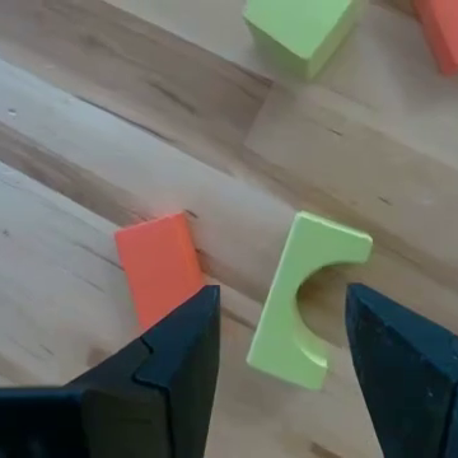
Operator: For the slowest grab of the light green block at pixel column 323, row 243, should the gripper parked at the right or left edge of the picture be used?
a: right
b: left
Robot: b: left
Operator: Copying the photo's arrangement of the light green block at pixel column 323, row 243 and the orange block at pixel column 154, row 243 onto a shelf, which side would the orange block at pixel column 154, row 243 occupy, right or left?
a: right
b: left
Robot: b: left
